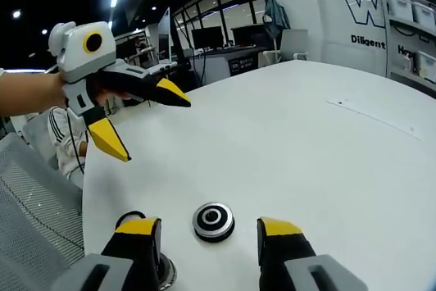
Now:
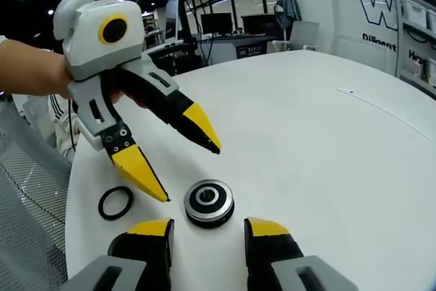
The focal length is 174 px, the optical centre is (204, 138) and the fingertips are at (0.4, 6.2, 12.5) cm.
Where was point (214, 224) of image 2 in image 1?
[219, 239]
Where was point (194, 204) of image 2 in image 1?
[201, 223]
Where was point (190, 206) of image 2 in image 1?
[198, 225]
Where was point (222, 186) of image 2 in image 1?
[223, 207]
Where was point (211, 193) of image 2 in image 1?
[215, 214]
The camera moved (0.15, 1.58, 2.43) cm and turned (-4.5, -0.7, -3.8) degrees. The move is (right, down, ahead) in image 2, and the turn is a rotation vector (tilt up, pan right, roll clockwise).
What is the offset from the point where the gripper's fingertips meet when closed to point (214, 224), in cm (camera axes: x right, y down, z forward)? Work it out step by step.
In image 1: (219, 239)
Lens distortion: too large to triangulate
Depth by eye: about 12.8 cm
Right of the camera: about 0.9 cm
Down from the camera: about 6.9 cm
From the fingertips = (right, down, depth) - fingertips = (0.9, 6.9, 12.8) - (0.4, 6.2, 12.5) = (0.5, 0.7, 0.3) cm
Between the fingers? yes
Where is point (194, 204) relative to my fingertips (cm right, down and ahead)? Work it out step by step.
In image 1: (201, 223)
Lens distortion: small
Corrected for the turn = (201, 223) rotated by (4.5, 0.7, 3.8) degrees = (198, 206)
Disparity in x = 198 - 194 = 4 px, too small to triangulate
Depth by eye: about 13.3 cm
Right of the camera: about -0.8 cm
Down from the camera: about 5.3 cm
From the fingertips = (right, down, depth) - fingertips = (-0.8, 5.3, 13.3) - (0.4, 6.2, 12.5) = (-1.2, -0.9, 0.8) cm
Between the fingers? maybe
